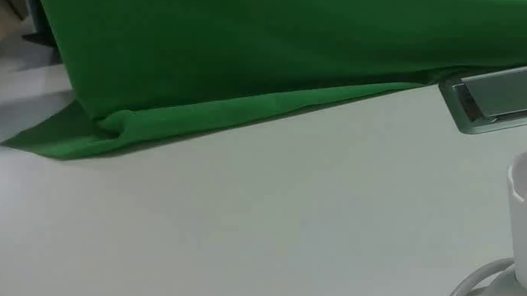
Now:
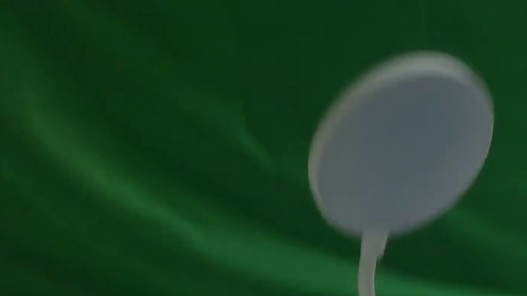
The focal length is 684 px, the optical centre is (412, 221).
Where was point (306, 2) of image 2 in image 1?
out of view
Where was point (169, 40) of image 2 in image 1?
out of view
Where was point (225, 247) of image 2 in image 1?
out of view
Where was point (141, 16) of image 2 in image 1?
out of view
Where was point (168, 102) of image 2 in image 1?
out of view
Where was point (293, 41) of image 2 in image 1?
out of view
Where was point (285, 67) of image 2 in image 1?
out of view
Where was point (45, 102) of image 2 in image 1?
out of view
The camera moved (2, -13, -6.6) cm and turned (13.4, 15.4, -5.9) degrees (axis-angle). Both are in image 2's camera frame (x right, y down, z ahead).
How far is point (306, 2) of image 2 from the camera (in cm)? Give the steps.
Match in image 1: out of view, so can't triangulate
Depth: about 58.9 cm
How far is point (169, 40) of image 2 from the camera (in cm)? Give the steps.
Match in image 1: out of view, so can't triangulate
Depth: about 57.6 cm
